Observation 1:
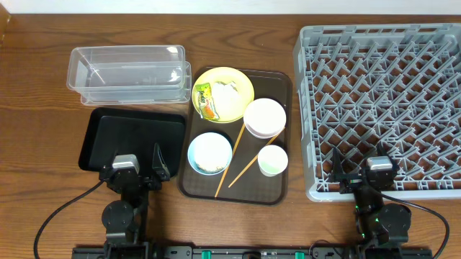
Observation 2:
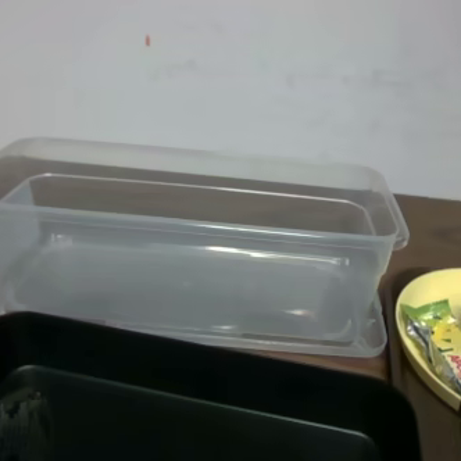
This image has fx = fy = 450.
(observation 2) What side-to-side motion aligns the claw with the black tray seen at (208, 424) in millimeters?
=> Left by 27 mm
